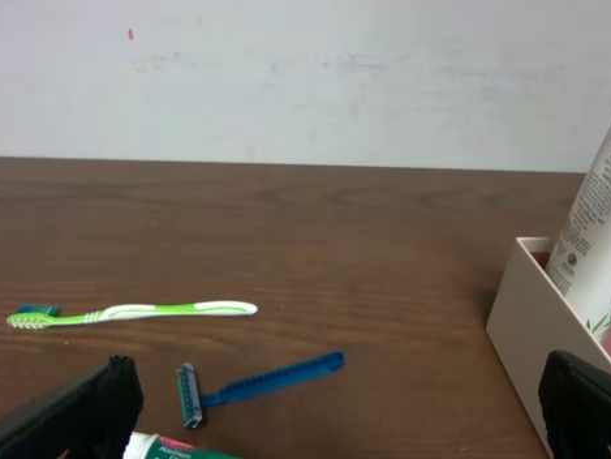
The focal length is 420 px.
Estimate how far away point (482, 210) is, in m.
0.533
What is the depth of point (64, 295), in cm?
35.8
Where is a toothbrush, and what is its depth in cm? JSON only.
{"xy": [35, 316], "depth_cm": 33.0}
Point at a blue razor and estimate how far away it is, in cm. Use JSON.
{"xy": [244, 389], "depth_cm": 28.8}
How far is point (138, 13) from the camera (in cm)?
50.7
